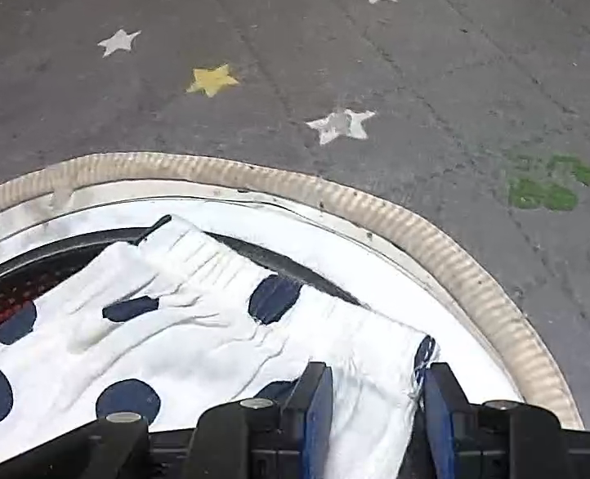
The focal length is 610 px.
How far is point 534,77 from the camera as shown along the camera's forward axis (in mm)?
243

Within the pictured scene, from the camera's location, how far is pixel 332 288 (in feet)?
0.64

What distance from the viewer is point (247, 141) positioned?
245 millimetres

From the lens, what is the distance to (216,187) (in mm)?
231

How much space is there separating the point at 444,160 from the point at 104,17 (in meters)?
0.24

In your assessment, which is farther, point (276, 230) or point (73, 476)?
point (276, 230)

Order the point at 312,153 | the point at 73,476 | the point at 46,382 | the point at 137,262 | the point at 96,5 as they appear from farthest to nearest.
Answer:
1. the point at 96,5
2. the point at 312,153
3. the point at 137,262
4. the point at 46,382
5. the point at 73,476

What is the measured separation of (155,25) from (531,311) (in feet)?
0.83

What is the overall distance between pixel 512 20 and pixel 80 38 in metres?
0.24

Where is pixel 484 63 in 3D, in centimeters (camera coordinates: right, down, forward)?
(8.3, -7.9, 25.4)

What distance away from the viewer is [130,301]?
0.18 meters

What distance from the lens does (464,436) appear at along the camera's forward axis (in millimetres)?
94

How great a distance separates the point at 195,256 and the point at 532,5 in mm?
215

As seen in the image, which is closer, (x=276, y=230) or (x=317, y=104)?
(x=276, y=230)

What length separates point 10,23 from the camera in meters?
0.37

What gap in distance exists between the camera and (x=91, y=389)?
16.2 centimetres

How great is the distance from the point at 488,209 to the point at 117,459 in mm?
159

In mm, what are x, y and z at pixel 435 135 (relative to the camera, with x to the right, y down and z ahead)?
(54, -41, 230)

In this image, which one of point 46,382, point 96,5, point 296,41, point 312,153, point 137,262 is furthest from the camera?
point 96,5

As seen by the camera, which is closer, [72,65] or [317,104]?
[317,104]

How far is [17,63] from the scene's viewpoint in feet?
1.07

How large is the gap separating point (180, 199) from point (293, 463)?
6.08 inches

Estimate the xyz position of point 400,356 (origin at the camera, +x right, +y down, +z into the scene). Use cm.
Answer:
(2.7, 3.1, 15.7)
